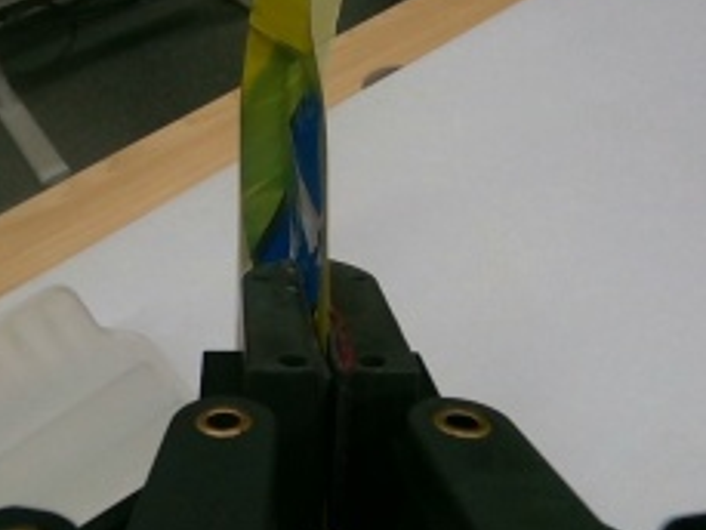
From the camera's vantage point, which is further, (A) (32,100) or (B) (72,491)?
(A) (32,100)

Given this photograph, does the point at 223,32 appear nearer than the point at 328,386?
No

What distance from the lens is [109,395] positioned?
0.999 ft

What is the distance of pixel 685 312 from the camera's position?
1.222 feet

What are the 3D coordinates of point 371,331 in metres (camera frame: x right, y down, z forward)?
(0.002, 0.009, 0.090)

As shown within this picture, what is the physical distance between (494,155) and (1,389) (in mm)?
326

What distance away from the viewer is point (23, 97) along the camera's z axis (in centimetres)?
157.2

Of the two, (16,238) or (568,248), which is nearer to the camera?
(568,248)

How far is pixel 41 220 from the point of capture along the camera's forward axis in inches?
17.44

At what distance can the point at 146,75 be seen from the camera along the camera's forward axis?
1.616m

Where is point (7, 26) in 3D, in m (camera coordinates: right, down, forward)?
(-0.984, -0.688, 1.787)

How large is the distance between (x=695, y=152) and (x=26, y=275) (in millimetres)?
427

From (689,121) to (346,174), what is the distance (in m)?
0.220

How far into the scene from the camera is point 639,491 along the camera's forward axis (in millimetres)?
311

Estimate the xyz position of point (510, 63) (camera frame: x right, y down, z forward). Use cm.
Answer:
(11.1, -14.7, 51.5)

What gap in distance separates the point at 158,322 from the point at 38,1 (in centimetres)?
182.3

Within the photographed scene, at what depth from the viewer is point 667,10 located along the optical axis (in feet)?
1.812

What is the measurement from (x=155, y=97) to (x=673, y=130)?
1.325 meters

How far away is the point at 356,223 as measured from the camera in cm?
41.4

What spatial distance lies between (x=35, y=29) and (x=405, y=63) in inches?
63.99

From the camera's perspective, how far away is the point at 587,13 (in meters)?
0.553

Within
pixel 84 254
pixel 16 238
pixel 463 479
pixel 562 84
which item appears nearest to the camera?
pixel 463 479

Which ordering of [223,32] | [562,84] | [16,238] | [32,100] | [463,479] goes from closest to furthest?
[463,479]
[16,238]
[562,84]
[32,100]
[223,32]
